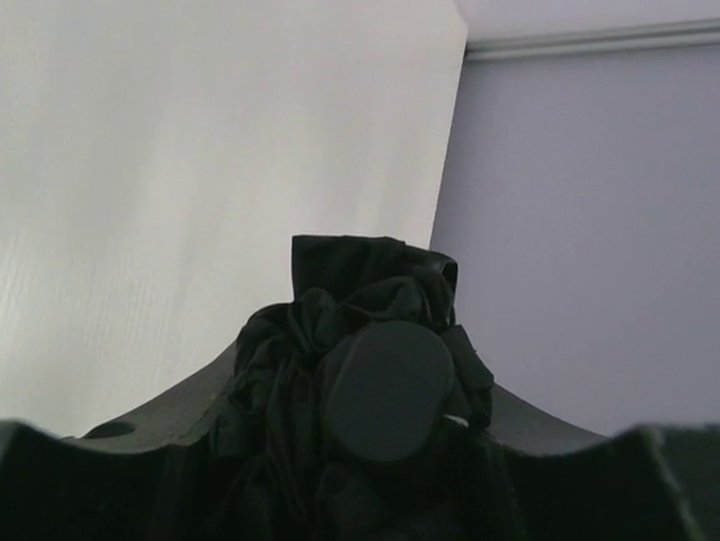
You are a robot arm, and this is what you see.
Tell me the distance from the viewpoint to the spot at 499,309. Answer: 86 cm
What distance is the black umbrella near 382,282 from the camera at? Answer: 10 cm
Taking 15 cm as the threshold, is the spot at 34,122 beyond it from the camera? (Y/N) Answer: Y
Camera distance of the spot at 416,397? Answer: 8 cm
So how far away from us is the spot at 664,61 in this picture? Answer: 80 cm
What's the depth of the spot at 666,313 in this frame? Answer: 75 cm
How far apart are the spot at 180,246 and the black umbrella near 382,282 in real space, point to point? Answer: 34 cm
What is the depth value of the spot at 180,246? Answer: 41 cm
